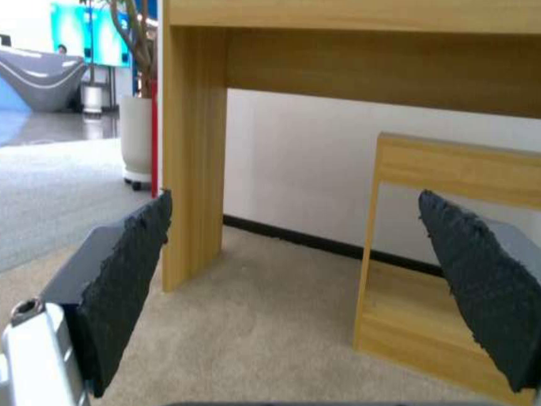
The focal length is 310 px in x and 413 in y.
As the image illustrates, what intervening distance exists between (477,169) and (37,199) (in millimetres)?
2137

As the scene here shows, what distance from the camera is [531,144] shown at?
1187mm

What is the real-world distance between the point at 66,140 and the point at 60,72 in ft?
10.338

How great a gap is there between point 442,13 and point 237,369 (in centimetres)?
82.6

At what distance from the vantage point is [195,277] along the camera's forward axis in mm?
1179

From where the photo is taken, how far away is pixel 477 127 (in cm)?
124.4

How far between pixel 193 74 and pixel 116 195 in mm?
1207

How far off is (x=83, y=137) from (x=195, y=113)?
3.397 meters

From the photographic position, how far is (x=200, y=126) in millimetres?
1136

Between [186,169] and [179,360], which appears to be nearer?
[179,360]

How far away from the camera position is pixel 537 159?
0.710m

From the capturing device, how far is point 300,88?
116.3 cm

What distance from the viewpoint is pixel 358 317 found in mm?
891

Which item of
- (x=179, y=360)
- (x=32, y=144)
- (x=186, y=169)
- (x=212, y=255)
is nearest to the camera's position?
(x=179, y=360)

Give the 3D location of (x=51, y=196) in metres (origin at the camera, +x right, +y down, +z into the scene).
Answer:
(-1.324, -0.031, 1.836)

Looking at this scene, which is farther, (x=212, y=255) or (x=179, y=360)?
(x=212, y=255)

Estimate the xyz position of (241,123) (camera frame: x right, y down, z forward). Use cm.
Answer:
(-15.2, -31.2, 160.4)

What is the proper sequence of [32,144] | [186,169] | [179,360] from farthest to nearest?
[32,144] > [186,169] > [179,360]

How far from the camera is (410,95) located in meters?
1.037

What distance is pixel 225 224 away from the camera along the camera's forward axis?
1678 mm

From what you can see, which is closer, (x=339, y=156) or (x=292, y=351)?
(x=292, y=351)

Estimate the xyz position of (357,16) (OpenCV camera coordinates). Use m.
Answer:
(0.217, -0.351, 0.759)

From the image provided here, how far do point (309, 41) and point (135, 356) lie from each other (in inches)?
37.31
